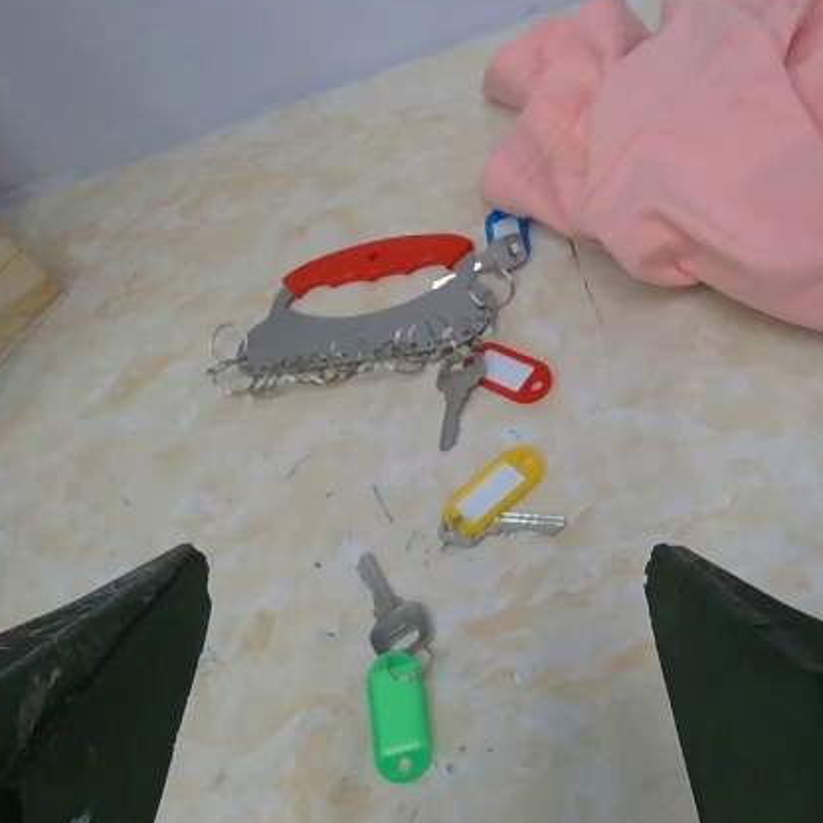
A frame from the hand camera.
Input: Splitting the photo into two halves along a vertical line through the gripper, is the curved red grip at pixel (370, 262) found in the right or left part?
(a) right
(b) left
Output: b
Input: A hand sweeping in sideways from the right side of the frame would come level with which one first, the curved red grip or the yellow-tagged key at pixel (517, 471)?
(a) the yellow-tagged key
(b) the curved red grip
Output: a
Input: Moving the curved red grip and the green-tagged key at pixel (394, 683) only sideways so that one eclipses the other as seen from the camera, which does the eclipsing, the curved red grip or the green-tagged key at pixel (394, 683)?
(a) the curved red grip
(b) the green-tagged key
Output: b
Input: Is it true that the green-tagged key at pixel (394, 683) is closer to the camera than the curved red grip?
(a) yes
(b) no
Output: a
